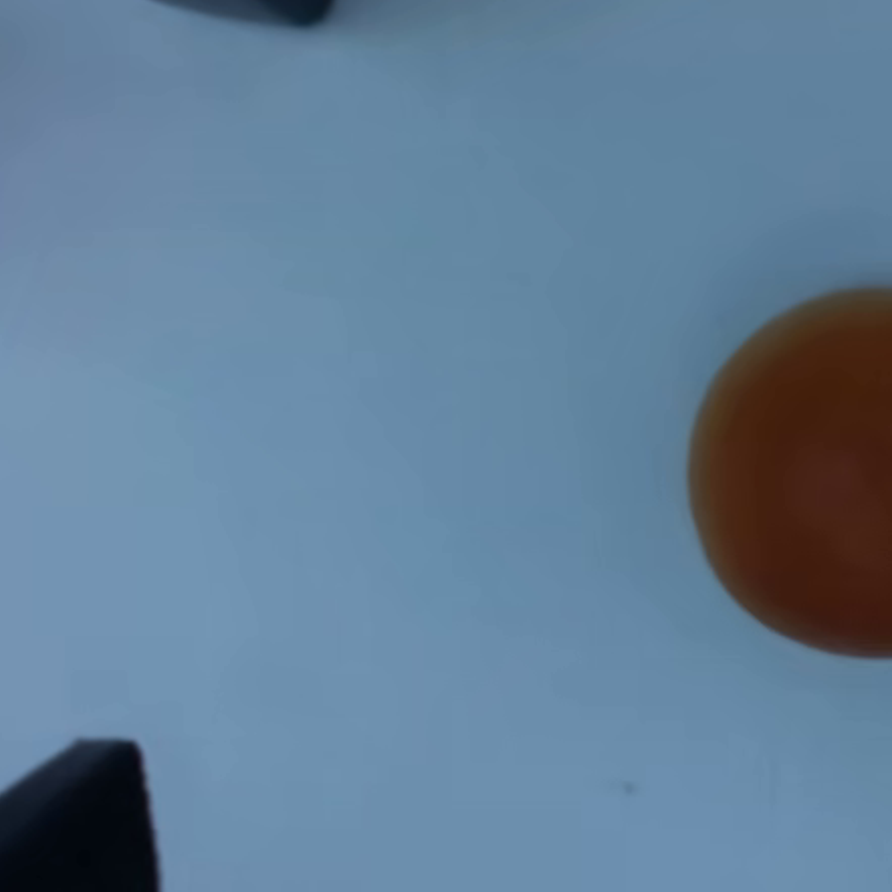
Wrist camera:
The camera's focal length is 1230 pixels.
To reach the red-orange peach-like fruit seen at 882,473, the hand has to go right.
In camera coordinates, the red-orange peach-like fruit seen at 882,473 has a depth of 8 inches.
